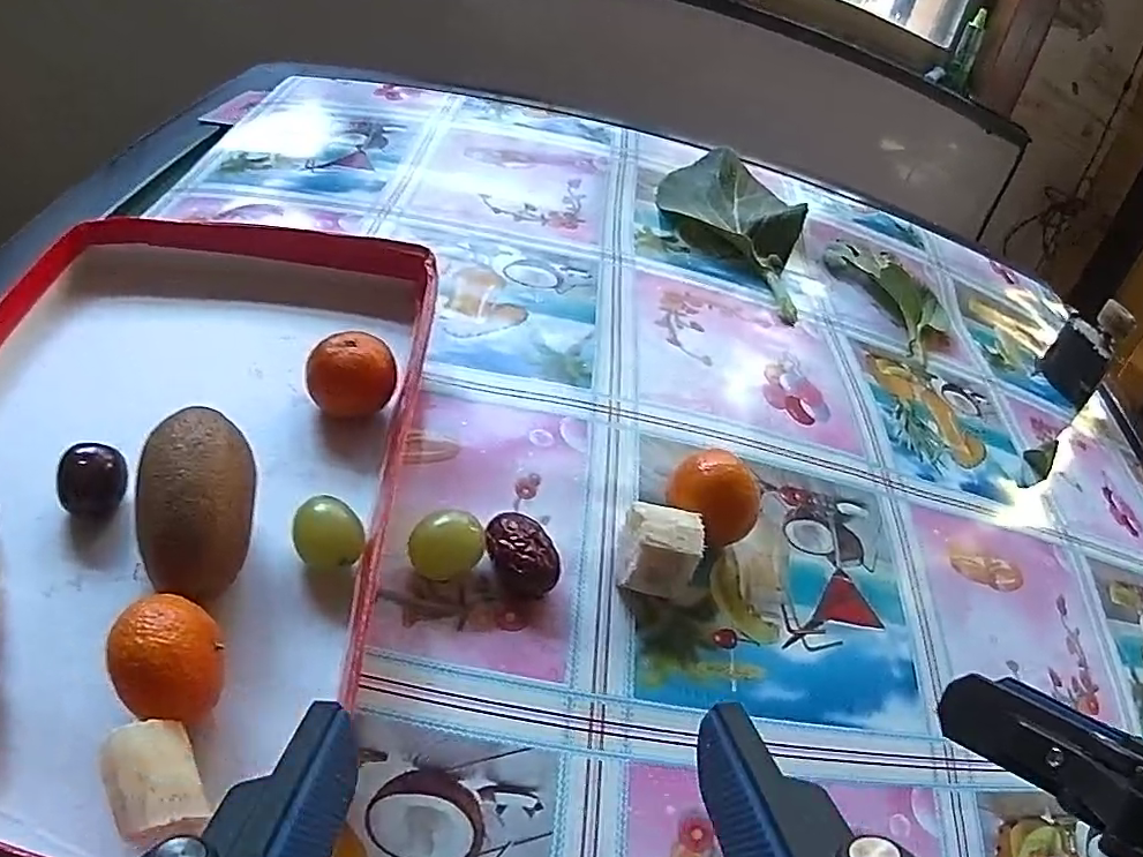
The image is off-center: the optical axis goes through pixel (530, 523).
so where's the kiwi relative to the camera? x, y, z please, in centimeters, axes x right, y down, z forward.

(-9.4, -1.5, 18.8)

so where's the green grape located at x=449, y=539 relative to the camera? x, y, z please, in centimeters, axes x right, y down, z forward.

(-2.5, 0.3, 22.5)

